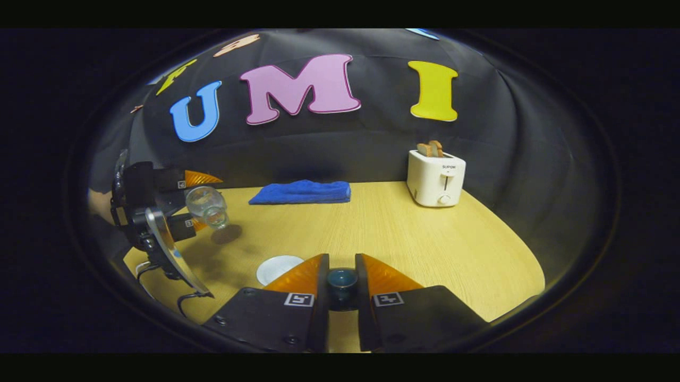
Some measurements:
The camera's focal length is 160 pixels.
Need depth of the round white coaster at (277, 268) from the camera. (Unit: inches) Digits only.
9.2
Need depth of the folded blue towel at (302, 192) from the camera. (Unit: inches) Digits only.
19.8
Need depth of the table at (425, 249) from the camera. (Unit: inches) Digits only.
10.6
